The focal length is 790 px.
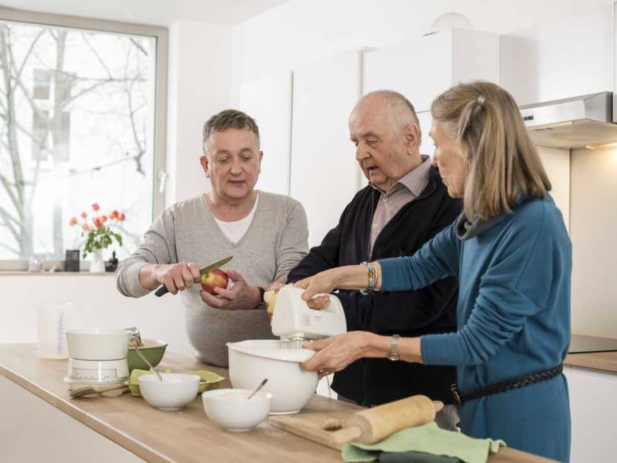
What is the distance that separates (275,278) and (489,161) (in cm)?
108

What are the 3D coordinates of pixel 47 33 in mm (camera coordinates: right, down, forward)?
(-1785, -1350, 5406)

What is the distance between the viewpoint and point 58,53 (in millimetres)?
5449

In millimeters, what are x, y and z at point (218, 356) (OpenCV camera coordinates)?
(-264, 365, 2319)

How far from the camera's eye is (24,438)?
2089 mm

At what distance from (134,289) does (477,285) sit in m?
1.10

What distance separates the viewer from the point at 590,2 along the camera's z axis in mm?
2912

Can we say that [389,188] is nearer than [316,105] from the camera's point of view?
Yes

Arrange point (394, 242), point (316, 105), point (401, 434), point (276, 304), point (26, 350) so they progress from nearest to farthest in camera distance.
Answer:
point (401, 434)
point (276, 304)
point (394, 242)
point (26, 350)
point (316, 105)

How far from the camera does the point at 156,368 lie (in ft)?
7.12

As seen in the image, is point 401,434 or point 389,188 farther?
point 389,188

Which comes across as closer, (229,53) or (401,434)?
(401,434)

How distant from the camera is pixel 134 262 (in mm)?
2339

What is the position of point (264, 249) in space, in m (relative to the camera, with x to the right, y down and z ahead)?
(-0.14, 0.06, 2.47)

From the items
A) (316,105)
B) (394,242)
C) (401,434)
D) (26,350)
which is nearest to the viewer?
(401,434)

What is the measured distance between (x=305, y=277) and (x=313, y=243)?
152 centimetres

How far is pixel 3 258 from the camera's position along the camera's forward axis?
5247 millimetres

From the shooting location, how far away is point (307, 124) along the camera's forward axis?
386 cm

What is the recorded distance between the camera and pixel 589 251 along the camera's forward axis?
3.24 metres

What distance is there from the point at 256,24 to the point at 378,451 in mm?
4434

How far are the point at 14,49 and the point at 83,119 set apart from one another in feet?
2.07

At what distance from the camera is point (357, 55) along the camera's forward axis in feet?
11.4

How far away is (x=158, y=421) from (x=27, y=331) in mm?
3609
